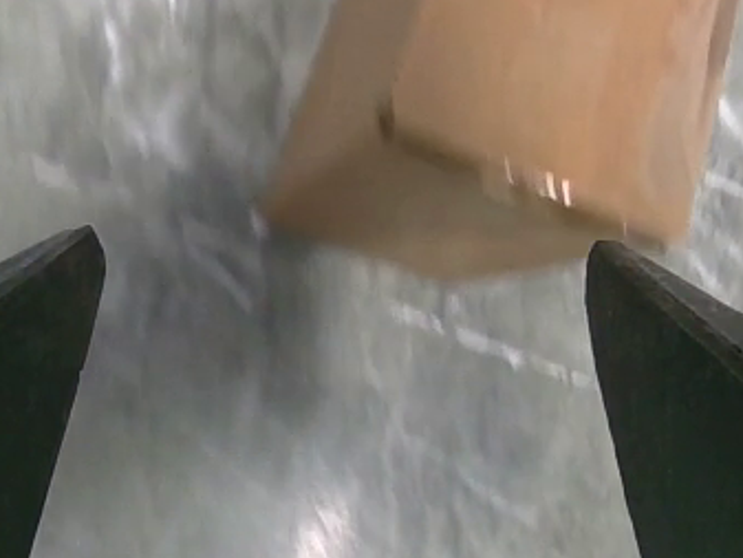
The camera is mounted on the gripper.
the box at (505, 109) depth along approach from fingertips: 22 mm
required lateral move for the box at (505, 109): Right
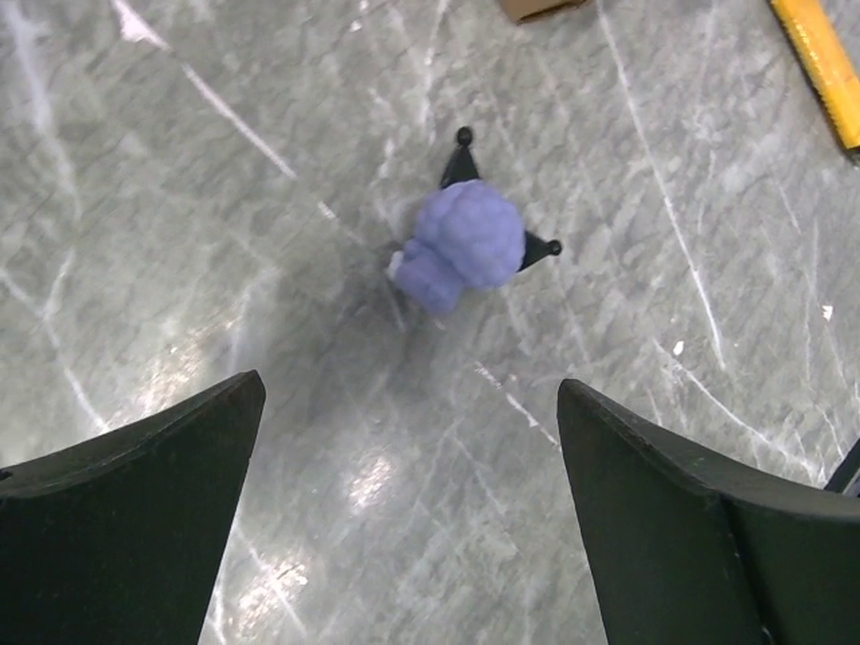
the yellow cutter at (813, 36) depth along approach from fingertips: 229 mm
required lateral move for the yellow cutter at (813, 36): Right
